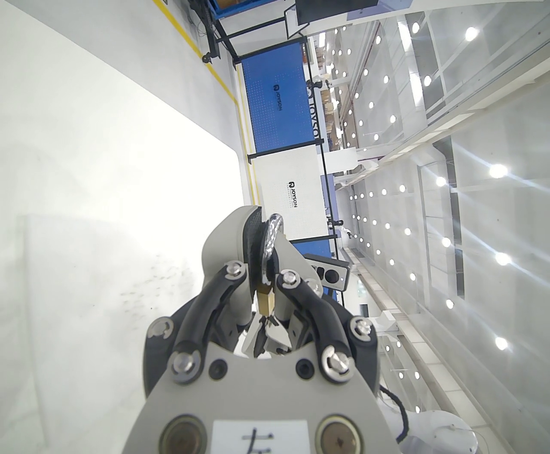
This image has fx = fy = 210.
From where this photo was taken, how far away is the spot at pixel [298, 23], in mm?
2022 millimetres.
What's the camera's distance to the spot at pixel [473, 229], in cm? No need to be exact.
429 centimetres.
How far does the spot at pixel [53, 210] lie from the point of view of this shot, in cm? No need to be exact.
18 centimetres.
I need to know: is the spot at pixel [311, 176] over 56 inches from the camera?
Yes.
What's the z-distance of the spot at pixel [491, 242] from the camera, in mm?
3959 millimetres.
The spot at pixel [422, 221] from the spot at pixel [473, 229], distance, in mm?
1276 millimetres.
